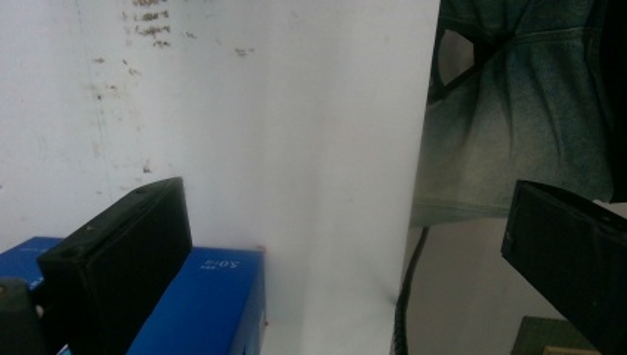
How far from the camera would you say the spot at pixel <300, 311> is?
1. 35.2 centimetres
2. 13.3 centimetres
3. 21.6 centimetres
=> 1
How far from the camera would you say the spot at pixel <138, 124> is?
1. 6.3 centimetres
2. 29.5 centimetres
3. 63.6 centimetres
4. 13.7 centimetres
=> 2
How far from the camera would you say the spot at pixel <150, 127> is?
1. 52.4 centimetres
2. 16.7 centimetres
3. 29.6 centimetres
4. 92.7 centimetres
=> 3
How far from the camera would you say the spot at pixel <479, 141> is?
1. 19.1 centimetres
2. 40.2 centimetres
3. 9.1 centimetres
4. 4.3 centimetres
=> 2
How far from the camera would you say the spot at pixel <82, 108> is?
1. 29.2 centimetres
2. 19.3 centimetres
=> 1
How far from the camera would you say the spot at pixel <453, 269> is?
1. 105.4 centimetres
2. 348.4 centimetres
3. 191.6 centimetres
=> 1
